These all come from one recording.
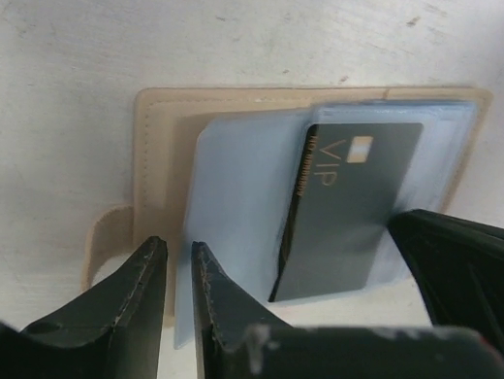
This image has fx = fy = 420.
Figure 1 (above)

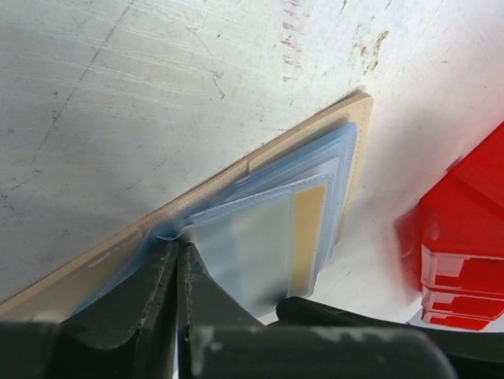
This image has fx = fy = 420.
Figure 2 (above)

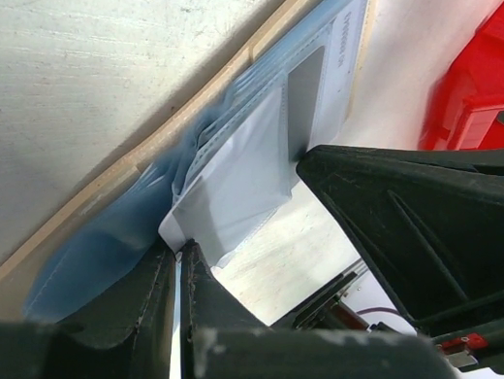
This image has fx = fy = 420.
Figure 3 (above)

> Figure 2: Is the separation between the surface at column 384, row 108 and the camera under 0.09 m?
no
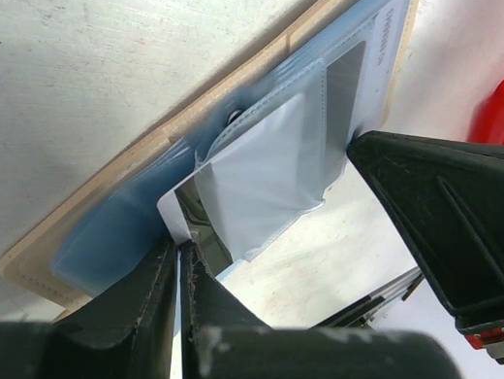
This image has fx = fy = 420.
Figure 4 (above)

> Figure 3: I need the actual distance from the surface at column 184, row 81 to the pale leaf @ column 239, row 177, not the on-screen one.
around 0.050 m
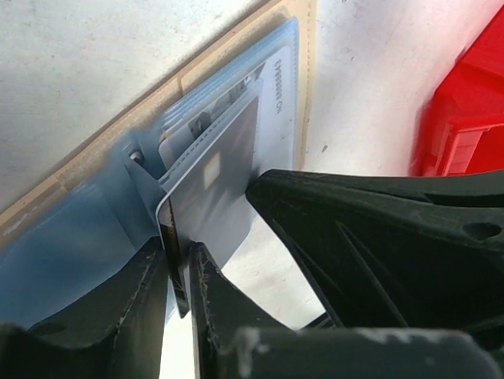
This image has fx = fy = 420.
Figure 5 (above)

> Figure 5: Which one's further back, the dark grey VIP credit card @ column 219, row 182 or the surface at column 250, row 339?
the dark grey VIP credit card @ column 219, row 182
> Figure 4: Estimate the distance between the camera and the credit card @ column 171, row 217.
around 0.132 m
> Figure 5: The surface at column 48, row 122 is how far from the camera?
around 0.096 m
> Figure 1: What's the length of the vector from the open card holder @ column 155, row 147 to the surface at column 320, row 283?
around 0.110 m
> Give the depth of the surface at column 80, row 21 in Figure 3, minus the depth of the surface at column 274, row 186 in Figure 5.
-0.085 m
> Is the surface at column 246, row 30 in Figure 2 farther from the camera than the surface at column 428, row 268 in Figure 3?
no
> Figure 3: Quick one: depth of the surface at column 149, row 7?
around 0.090 m
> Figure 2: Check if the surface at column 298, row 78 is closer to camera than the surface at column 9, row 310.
no
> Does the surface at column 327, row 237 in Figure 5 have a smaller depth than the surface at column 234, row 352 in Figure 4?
no
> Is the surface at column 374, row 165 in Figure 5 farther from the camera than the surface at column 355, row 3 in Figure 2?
yes
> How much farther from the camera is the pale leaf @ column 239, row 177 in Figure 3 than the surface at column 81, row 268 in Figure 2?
0.029 m
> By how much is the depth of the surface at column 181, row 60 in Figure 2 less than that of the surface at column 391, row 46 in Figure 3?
0.114 m
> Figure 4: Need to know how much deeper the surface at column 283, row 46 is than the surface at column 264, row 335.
around 0.098 m
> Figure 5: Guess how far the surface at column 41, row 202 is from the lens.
around 0.106 m
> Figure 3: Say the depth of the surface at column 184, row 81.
around 0.113 m
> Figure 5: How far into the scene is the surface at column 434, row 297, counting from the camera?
around 0.145 m
